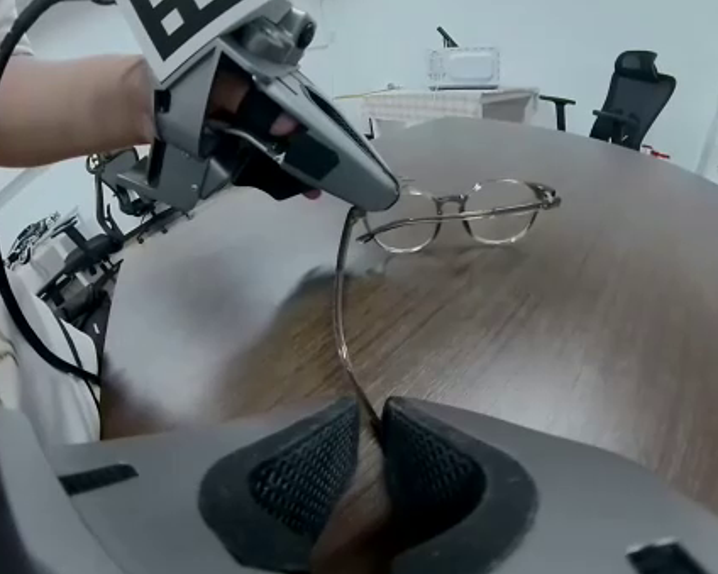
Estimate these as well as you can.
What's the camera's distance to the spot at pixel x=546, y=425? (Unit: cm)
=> 9.5 cm
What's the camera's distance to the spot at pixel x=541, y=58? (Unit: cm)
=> 123.7 cm
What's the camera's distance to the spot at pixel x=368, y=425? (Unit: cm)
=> 11.6 cm
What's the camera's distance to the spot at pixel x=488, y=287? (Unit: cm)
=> 16.1 cm
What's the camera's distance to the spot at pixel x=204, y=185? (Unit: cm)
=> 14.3 cm
